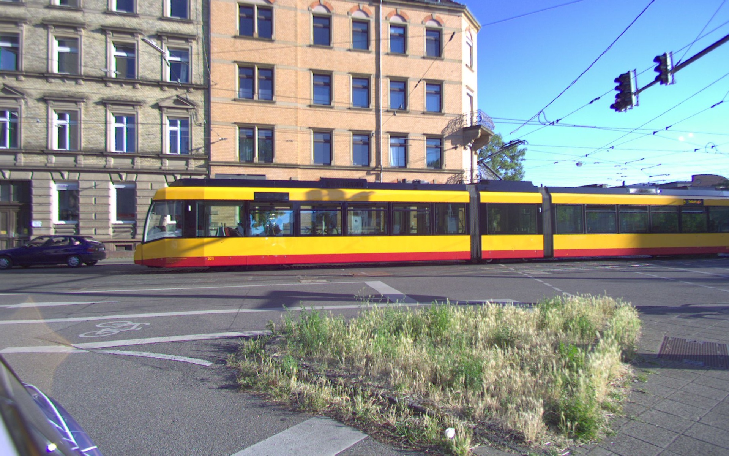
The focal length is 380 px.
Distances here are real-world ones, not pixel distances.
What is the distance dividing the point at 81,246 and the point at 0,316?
1071 cm

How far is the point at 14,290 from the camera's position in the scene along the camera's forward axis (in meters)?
9.37

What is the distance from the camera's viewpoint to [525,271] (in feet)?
41.7

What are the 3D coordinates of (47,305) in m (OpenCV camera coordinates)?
(-6.09, 1.50, 7.40)

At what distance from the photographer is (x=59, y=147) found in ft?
66.2

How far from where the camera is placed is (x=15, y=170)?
18757 millimetres

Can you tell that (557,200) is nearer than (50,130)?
Yes

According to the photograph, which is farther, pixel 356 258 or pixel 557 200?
pixel 557 200

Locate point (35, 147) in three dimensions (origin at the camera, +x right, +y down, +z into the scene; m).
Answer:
(-16.19, -3.85, 18.99)

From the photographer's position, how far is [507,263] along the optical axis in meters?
15.9

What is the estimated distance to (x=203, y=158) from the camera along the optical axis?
2062 cm

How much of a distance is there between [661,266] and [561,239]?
11.8ft

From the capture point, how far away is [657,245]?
17.4m

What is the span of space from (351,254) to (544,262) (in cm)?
892

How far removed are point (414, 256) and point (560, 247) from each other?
671cm

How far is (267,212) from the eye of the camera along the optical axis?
638 inches

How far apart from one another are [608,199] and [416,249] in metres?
9.32

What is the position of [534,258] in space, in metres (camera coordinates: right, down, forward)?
(7.63, 1.36, 16.49)

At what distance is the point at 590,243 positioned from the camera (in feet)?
54.5

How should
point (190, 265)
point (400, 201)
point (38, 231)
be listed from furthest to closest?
point (38, 231), point (400, 201), point (190, 265)

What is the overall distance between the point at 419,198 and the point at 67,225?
1776 cm

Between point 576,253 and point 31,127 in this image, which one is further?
point 31,127

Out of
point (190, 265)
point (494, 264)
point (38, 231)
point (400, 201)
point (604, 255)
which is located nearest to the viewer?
point (190, 265)
